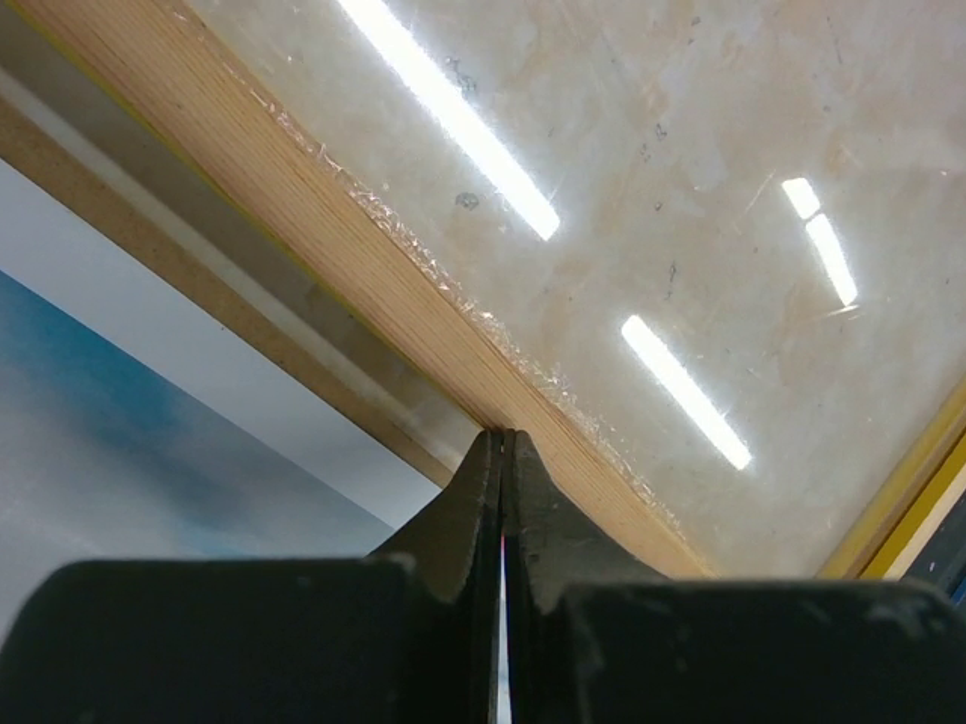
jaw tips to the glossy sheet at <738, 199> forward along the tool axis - 78 millimetres.
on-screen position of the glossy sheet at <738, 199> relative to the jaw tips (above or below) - Above.
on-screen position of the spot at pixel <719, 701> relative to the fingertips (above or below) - Below.
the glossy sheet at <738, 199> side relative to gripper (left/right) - Right.
